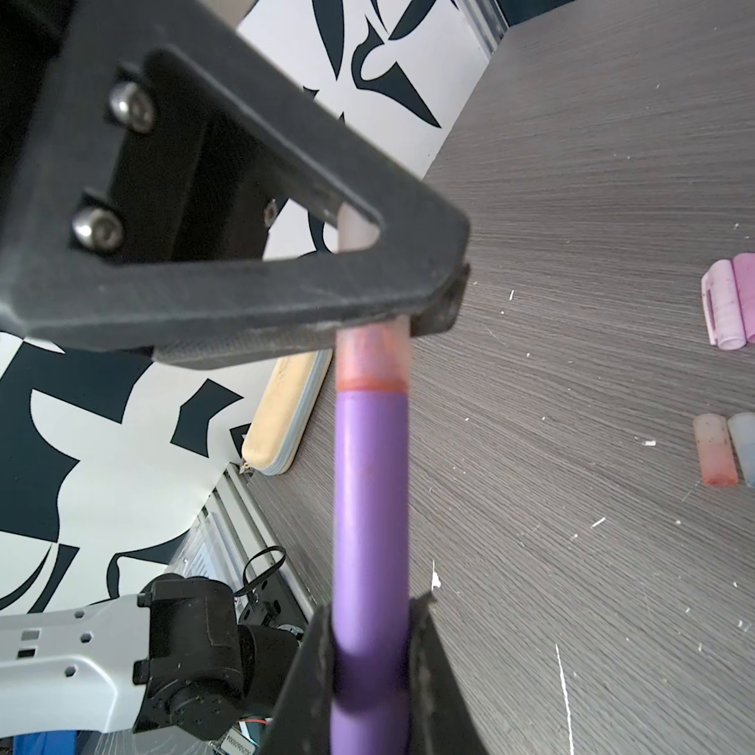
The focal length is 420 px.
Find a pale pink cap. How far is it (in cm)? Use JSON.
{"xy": [719, 291], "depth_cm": 27.0}
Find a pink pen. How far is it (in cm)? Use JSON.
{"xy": [752, 267], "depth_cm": 26.4}
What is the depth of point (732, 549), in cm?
22.6
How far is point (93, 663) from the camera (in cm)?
26.7
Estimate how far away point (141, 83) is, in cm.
7.5
